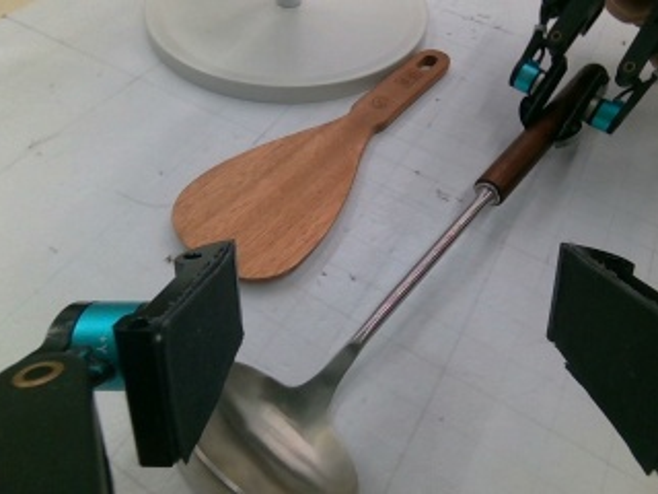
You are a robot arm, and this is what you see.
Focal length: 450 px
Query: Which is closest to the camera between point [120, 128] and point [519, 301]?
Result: point [519, 301]
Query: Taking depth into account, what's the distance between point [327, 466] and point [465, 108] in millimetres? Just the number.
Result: 230
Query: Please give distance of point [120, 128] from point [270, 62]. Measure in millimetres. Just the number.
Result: 102
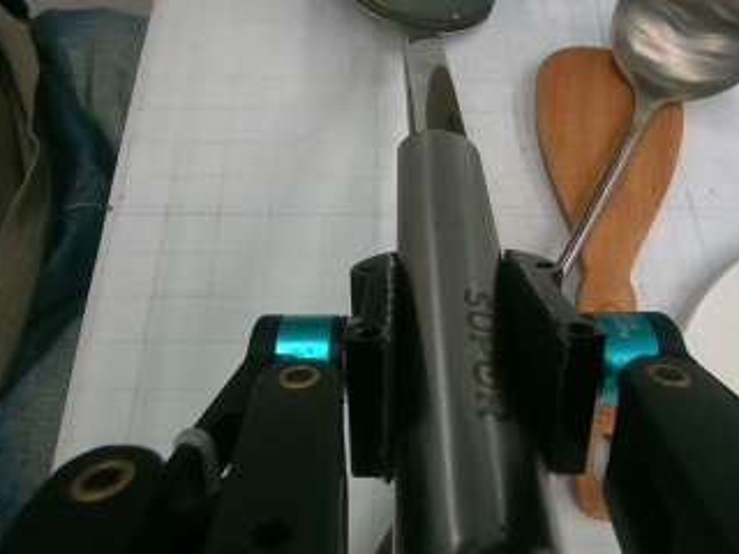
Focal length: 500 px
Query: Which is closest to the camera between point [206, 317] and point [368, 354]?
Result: point [368, 354]
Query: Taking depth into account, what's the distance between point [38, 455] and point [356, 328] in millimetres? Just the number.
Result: 267
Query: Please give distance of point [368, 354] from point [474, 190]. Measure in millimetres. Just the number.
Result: 79
